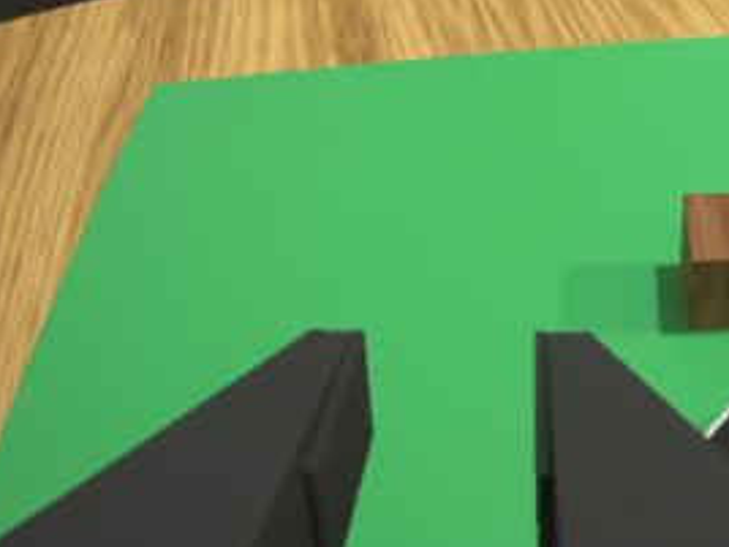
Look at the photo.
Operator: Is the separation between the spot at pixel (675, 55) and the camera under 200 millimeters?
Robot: no
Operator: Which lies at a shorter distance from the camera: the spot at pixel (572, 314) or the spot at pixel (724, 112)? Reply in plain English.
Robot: In the depth comparison of the spot at pixel (572, 314) and the spot at pixel (724, 112), the closer one is the spot at pixel (572, 314).
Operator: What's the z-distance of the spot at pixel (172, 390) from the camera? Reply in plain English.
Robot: In this image, the depth of the spot at pixel (172, 390) is roughly 241 millimeters.
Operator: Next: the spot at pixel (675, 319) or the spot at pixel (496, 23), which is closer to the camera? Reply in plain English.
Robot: Of the spot at pixel (675, 319) and the spot at pixel (496, 23), the one in front from the camera's view is the spot at pixel (675, 319).
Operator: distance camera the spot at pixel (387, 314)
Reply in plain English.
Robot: From the look of it, the spot at pixel (387, 314) is 247 millimeters from the camera.
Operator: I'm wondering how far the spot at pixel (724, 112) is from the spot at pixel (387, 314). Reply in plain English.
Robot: The Euclidean distance from the spot at pixel (387, 314) to the spot at pixel (724, 112) measures 134 millimeters.
